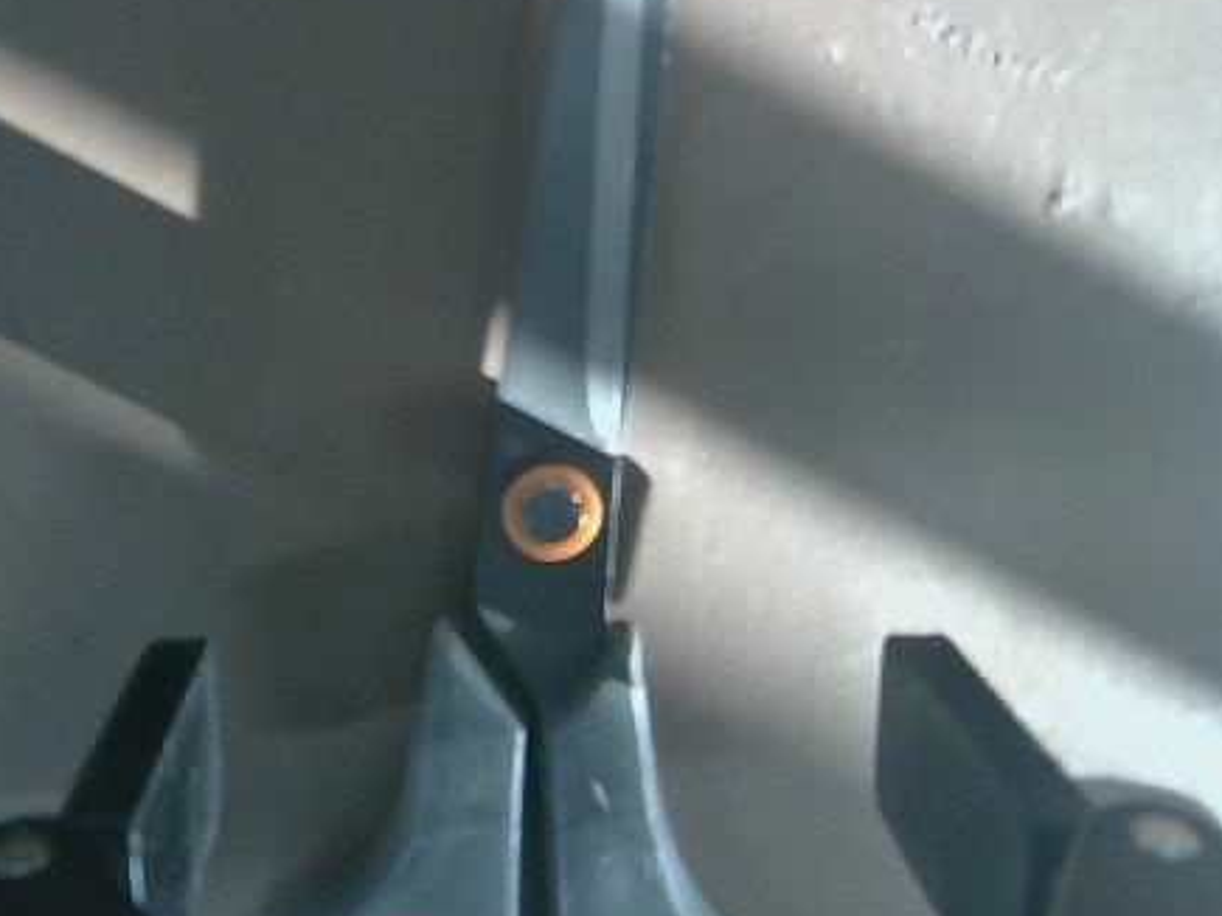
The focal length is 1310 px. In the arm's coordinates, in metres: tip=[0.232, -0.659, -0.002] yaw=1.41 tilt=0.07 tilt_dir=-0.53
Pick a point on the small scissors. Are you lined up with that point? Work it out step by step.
Small scissors: pixel (529, 875)
Spot straight below the gripper: (549, 677)
Error right in the image ≈ -0.003 m
Error up in the image ≈ -0.016 m
Image right, in the arm's axes = (cos(yaw), sin(yaw)) = (cos(1.41), sin(1.41)) = (0.160, 0.987)
Image up, in the arm's axes = (-sin(yaw), cos(yaw)) = (-0.987, 0.160)
Move = error right × image right + error up × image up = -0.003 × (0.160, 0.987) + (-0.016) × (-0.987, 0.160) = (0.015, -0.006) m
New position = tip + move = (0.232, -0.659) + (0.015, -0.006) = (0.247, -0.665) m
Distance to move = √(0.015² + (-0.006)²) = 0.016 m
Lined up (within 0.02 m)? 0.016 < 0.02, so yes
